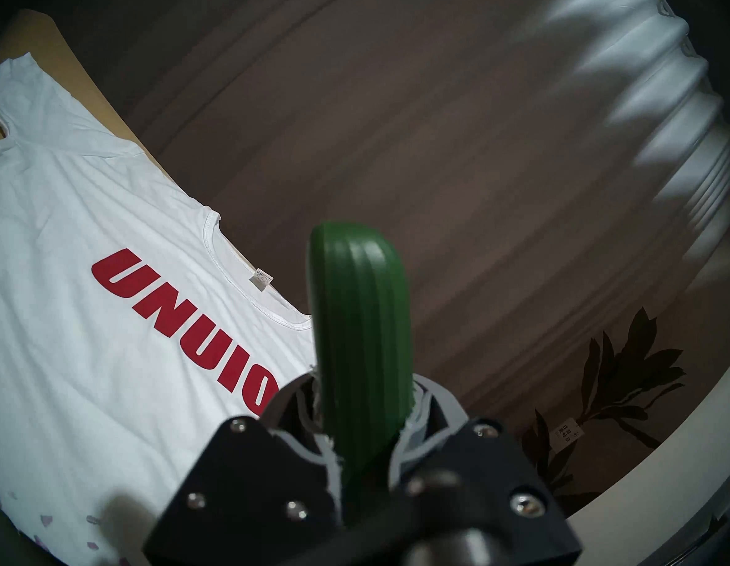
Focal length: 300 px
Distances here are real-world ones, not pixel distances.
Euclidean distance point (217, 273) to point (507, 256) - 101 centimetres
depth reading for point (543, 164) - 100 centimetres
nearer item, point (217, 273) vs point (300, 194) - Point (217, 273)
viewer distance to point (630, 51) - 90 centimetres
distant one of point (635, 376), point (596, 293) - Point (596, 293)
